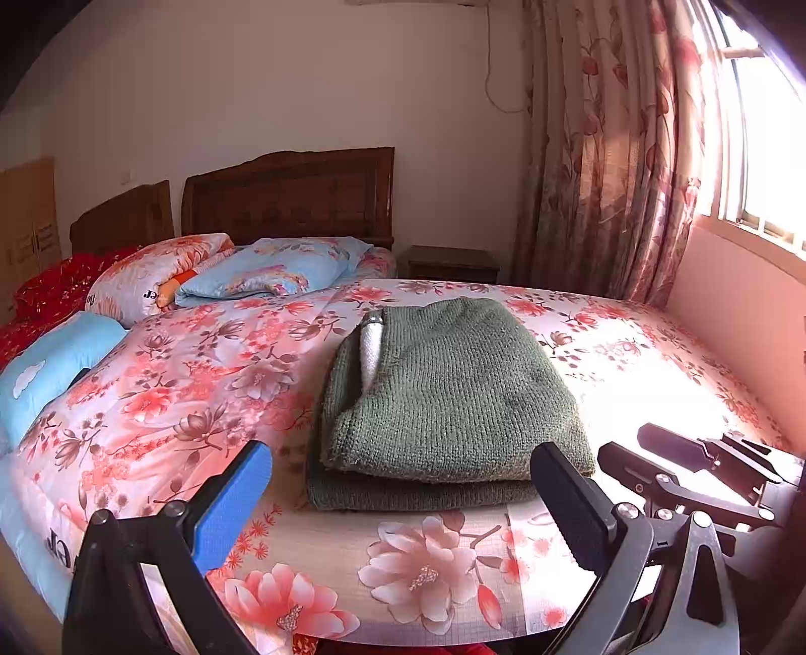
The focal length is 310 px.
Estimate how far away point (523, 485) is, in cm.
19.6
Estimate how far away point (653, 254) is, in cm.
54.3
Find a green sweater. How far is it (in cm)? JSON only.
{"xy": [466, 392], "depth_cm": 23.2}
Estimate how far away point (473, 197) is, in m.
1.643
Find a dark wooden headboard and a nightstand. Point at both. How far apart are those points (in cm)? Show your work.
Dark wooden headboard: pixel (337, 192), depth ≈ 159.2 cm
Nightstand: pixel (460, 264), depth ≈ 153.2 cm
Gap in the image plane ≈ 82.0 cm
Depth gap = 159.2 − 153.2 = 6.0 cm
Distance = √(gap in the image plane² + depth gap²) = √(82.0² + 6.0²) = 82.2 cm
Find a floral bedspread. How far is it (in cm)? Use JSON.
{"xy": [197, 383], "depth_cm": 32.8}
